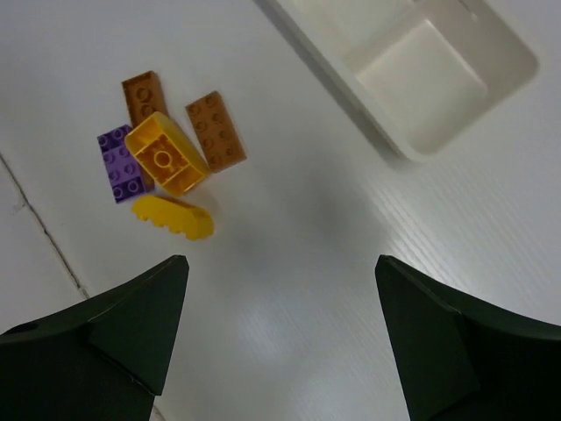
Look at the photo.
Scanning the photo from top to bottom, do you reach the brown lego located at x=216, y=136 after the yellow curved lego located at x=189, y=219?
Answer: No
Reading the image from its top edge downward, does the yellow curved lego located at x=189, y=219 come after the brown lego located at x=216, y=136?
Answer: Yes
